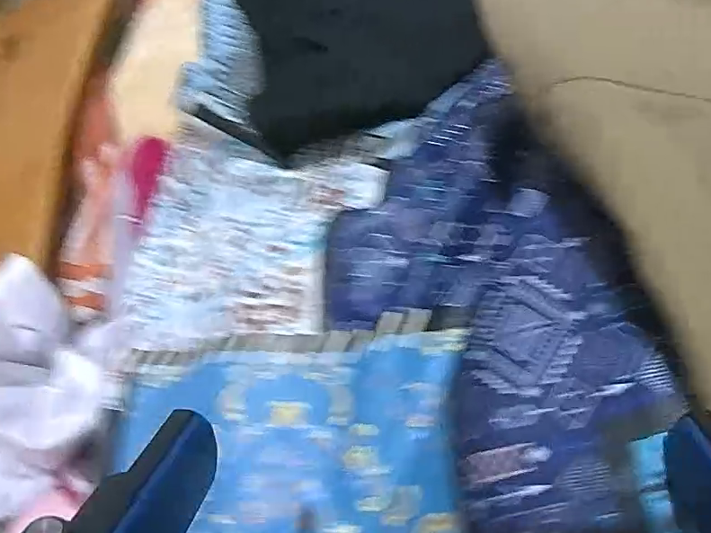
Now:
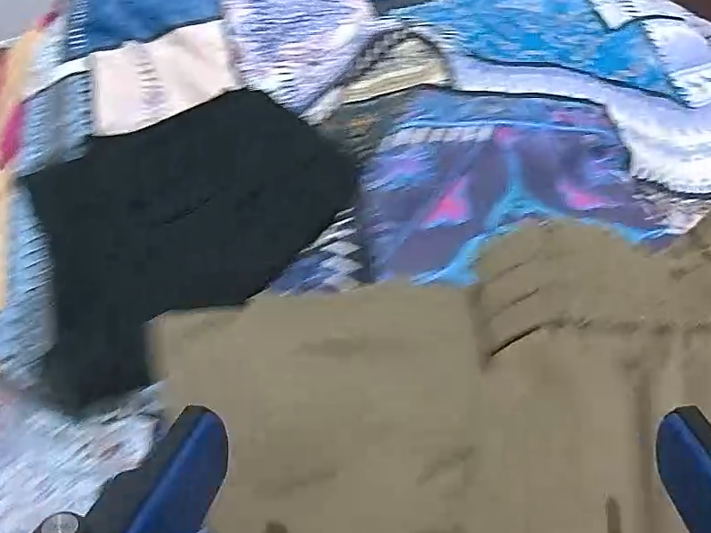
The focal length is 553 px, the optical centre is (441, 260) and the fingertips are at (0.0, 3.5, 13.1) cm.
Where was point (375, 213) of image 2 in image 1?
out of view
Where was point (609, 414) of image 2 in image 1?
out of view
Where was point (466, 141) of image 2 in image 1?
out of view
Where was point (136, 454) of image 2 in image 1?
[363, 198]
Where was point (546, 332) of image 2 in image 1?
out of view
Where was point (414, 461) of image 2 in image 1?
out of view
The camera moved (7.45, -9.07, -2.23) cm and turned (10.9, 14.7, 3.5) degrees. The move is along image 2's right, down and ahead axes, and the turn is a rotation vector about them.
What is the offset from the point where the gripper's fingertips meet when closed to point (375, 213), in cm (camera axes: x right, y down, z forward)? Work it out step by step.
Same point in image 1: out of view, so can't triangulate
Depth by eye ≈ 28.7 cm
Right of the camera = (x - centre x) * depth / focal length = (375 - 441) * 28.7 / 553 = -3.4 cm
Down from the camera = (y - centre y) * depth / focal length = (213 - 260) * 28.7 / 553 = -2.4 cm
Offset = (right, down, depth) - fingertips = (-3.4, -2.4, 28.7) - (0.0, 3.5, 13.1) = (-3.4, -5.9, 15.6) cm
If I closed now, would that point be between the fingertips? no
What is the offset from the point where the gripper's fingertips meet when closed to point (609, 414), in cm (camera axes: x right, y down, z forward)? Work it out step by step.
Same point in image 1: out of view, so can't triangulate
Depth by eye ≈ 18.3 cm
Right of the camera ≈ 5.9 cm
Down from the camera ≈ 5.4 cm
Offset = (right, down, depth) - fingertips = (5.9, 5.4, 18.3) - (0.0, 3.5, 13.1) = (5.9, 1.9, 5.2) cm
If I closed now, would that point be between the fingertips? no
